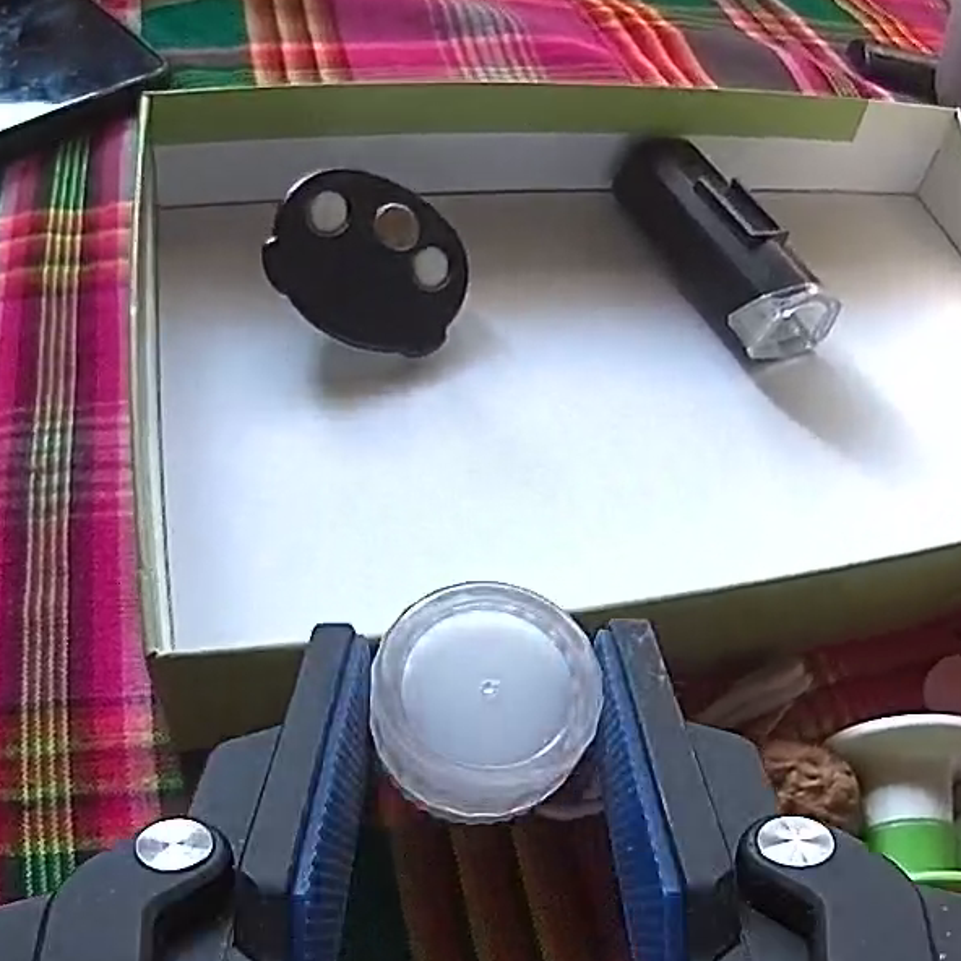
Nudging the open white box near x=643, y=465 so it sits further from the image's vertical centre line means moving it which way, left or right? right
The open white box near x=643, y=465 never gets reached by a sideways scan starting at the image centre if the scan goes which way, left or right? left
